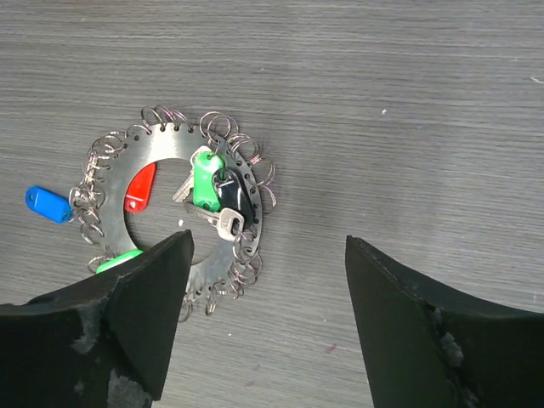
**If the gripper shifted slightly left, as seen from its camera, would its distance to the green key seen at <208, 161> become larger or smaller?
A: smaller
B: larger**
A

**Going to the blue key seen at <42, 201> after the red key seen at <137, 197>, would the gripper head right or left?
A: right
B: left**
B

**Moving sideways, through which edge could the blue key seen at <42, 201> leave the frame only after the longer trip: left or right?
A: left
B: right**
B

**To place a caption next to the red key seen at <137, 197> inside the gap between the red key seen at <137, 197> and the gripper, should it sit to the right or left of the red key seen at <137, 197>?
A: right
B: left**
A

